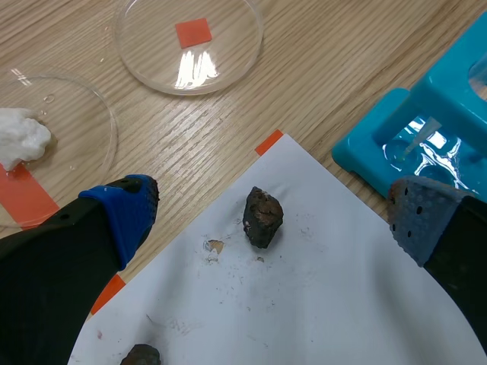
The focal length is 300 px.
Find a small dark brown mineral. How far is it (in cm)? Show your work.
Position in the image: (263, 217)
Edges: (248, 237), (272, 197)
Apparent size = sqrt((272 - 248)^2 + (237 - 197)^2) = 47 px
Physical size ≈ 2.3 cm
Distance = focal length * physical size / apparent size = 300 * 2.3 / 47 = 14.7 cm
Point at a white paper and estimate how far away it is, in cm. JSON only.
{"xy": [320, 303], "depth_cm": 14.5}
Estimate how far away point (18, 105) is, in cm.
17.1
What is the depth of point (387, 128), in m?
0.15
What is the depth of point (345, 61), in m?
0.19
